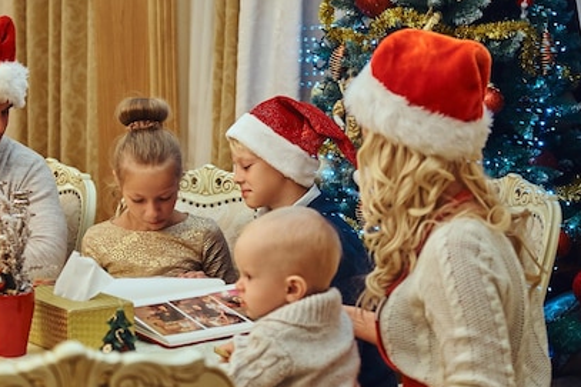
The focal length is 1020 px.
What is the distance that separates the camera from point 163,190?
120 inches

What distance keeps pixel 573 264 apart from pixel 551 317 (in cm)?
34

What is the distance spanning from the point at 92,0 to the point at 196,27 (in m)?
0.51

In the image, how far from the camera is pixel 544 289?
2856 mm

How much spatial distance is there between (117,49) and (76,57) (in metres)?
0.33

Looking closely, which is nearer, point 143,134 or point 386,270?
point 386,270

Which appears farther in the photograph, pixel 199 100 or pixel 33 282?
pixel 199 100

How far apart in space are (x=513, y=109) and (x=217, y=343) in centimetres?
157

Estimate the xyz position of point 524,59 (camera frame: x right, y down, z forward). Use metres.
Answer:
(0.72, -0.41, 3.19)

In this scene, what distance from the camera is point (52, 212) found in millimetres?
2984

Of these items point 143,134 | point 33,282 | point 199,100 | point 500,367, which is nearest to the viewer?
point 500,367

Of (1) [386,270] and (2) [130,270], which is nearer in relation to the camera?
(1) [386,270]

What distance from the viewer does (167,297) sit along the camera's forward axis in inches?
93.3

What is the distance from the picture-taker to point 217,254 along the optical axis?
3.15 meters

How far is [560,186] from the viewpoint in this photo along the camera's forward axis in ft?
11.4

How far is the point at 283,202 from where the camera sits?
109 inches

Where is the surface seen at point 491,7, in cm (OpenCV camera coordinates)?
(64, -59, 330)

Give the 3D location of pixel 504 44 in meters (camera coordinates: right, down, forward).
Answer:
(0.65, -0.45, 3.16)

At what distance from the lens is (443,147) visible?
1.75 m

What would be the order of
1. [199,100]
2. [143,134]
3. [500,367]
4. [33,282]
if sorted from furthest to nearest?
[199,100]
[143,134]
[33,282]
[500,367]

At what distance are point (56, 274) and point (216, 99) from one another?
5.29 ft

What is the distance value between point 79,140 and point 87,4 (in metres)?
0.62

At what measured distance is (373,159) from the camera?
5.98 feet
